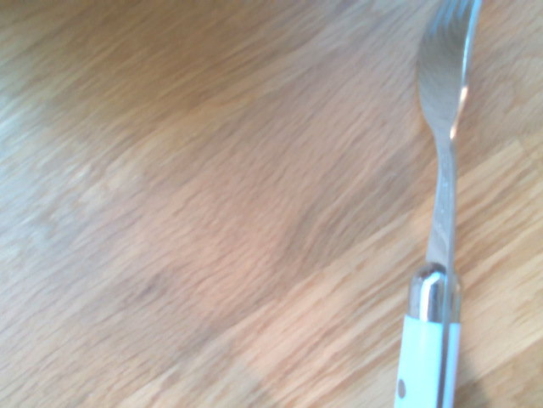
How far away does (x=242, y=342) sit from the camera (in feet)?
0.469

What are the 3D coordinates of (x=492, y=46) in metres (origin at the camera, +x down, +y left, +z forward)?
(-0.044, -0.061, 0.144)

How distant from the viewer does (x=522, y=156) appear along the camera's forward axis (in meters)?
0.143

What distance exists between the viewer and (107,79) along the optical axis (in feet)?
0.474

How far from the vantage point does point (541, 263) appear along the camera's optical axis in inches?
5.63

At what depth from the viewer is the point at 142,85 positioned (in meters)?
0.144

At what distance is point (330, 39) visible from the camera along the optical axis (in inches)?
5.68

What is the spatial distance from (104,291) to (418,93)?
0.103 metres

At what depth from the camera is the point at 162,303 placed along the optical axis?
0.143m

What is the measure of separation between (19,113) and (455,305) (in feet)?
0.429

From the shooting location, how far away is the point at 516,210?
5.64 inches

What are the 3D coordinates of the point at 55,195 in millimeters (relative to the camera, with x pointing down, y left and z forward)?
(-3, 60, 144)

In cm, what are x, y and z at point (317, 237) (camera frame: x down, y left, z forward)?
(0.9, -1.3, 14.3)

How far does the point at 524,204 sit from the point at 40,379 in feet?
0.466

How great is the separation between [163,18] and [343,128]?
5.9 centimetres

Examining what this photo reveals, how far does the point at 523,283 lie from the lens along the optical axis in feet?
0.469

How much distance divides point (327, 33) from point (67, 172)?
8.2 centimetres
